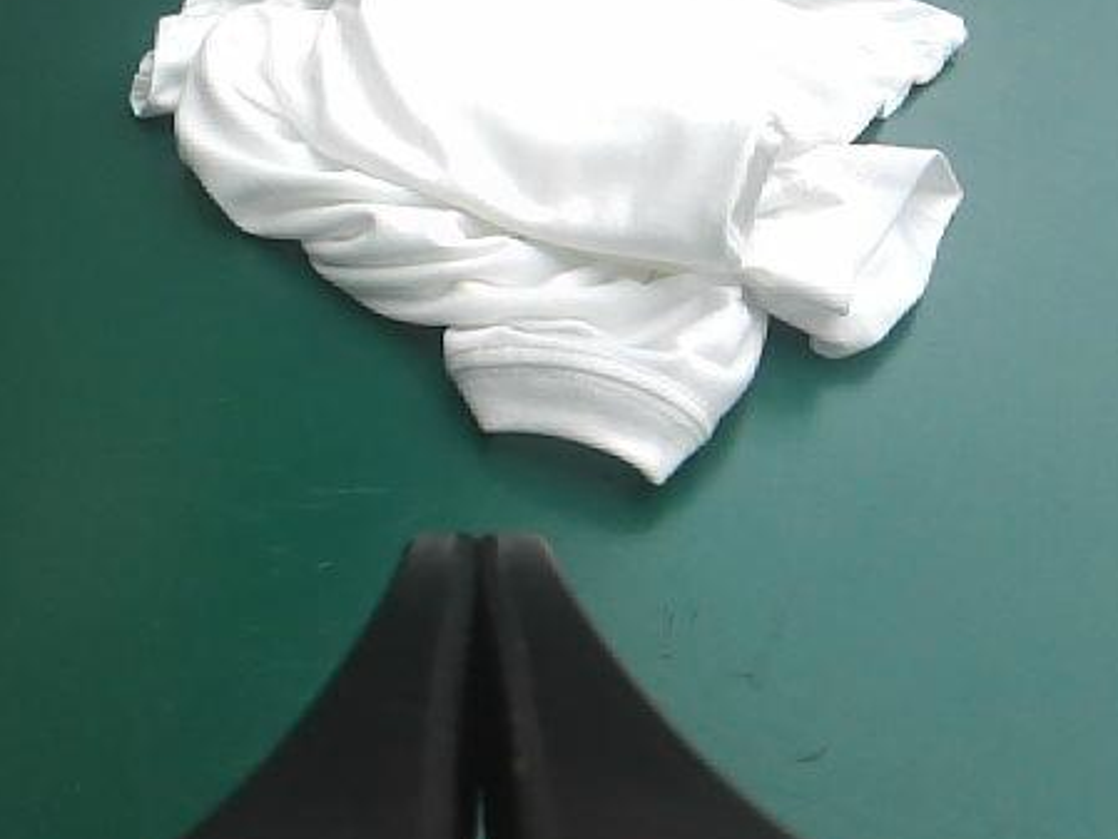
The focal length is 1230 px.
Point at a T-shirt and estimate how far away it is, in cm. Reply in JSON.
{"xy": [534, 163], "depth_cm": 45.1}
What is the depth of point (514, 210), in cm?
42.9
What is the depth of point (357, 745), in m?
0.081
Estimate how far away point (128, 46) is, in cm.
54.0
